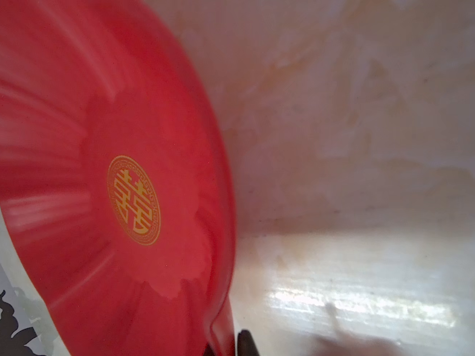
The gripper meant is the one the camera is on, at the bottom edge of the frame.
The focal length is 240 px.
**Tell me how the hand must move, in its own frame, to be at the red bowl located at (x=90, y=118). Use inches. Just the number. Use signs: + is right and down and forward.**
-3.5, -2.5, 4.2

